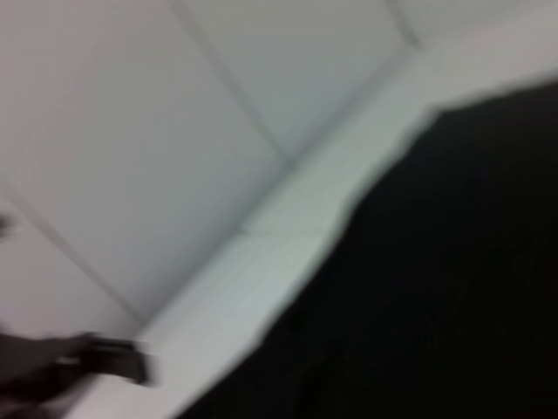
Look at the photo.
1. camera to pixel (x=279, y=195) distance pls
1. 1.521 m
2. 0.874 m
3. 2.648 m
2.
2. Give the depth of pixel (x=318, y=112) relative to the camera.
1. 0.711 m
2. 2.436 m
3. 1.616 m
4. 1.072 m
4.
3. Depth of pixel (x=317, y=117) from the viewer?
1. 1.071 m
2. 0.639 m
1.
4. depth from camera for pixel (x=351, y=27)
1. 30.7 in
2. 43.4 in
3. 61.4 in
2.
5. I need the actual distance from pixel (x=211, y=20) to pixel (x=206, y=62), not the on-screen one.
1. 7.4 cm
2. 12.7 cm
1.
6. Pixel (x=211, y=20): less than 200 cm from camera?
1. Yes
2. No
1.
